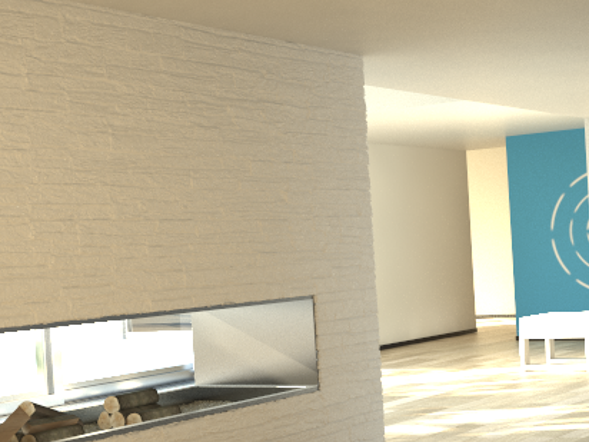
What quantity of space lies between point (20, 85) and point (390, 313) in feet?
32.0

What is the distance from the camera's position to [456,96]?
7628mm

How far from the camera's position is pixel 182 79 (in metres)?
4.78

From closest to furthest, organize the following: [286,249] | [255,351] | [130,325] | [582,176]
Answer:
[286,249], [255,351], [130,325], [582,176]

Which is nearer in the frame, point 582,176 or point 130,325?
point 130,325

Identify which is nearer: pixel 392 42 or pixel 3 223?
pixel 3 223

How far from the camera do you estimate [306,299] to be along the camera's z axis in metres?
5.43

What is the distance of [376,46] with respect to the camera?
5612 millimetres

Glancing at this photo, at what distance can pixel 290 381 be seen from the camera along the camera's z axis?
5.48 metres

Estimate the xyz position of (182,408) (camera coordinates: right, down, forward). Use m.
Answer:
(-0.49, 0.82, 5.52)

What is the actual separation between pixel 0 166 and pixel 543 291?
997 centimetres

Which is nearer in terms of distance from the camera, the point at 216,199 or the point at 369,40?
the point at 216,199

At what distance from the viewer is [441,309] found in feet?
47.6

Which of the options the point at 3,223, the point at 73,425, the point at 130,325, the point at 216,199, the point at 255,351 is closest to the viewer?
the point at 3,223

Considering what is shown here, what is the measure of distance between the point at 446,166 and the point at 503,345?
268cm

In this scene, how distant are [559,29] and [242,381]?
2.07 metres

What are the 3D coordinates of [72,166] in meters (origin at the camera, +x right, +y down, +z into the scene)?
(-0.74, -0.18, 4.28)

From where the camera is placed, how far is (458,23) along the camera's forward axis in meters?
5.15

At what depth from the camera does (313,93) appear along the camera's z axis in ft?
18.1

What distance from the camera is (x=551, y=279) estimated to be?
13.3 meters

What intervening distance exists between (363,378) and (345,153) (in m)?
1.01

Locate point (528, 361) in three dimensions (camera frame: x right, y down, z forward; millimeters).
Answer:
(1924, 1152, 10321)

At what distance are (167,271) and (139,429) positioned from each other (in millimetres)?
589
